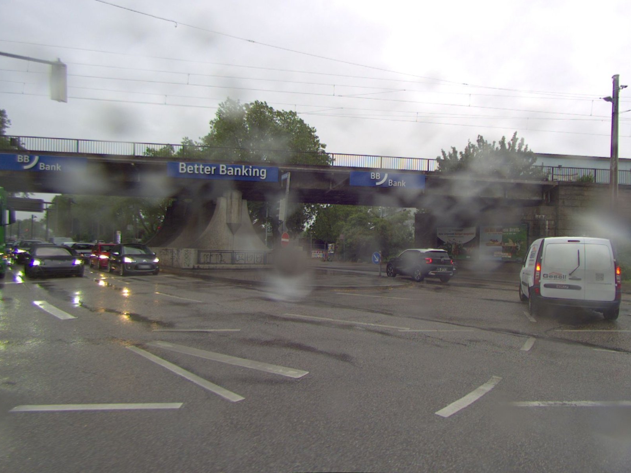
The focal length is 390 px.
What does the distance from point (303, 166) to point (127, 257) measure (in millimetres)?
11251

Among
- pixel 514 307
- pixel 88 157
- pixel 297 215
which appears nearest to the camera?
pixel 514 307

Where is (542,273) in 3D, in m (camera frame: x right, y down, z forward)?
(4.91, 0.78, 8.10)

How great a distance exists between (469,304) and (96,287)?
38.0ft

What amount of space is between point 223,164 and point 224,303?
15824 mm

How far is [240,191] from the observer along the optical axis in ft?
97.4

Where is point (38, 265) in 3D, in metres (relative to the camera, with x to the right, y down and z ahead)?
(-11.77, 1.19, 17.30)

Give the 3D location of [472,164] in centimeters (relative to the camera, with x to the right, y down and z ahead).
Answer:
(1807, -791, 4365)

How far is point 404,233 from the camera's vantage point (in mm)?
42137

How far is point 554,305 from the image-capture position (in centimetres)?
793

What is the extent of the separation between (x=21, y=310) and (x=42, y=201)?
63986 mm

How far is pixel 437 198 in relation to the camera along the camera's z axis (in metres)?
30.2

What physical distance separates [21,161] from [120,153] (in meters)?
5.15

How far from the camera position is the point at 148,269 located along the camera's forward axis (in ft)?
63.7

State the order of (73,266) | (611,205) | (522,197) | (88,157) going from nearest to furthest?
(73,266)
(611,205)
(88,157)
(522,197)

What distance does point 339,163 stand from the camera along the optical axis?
2585 cm

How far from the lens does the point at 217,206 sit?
24747 mm

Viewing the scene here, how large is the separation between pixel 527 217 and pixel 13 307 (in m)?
28.3

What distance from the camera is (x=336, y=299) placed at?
10.9 metres

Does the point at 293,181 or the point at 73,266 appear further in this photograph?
the point at 293,181

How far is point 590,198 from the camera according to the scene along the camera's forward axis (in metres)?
26.2

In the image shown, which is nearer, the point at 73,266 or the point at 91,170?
the point at 73,266

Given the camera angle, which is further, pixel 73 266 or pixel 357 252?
pixel 357 252
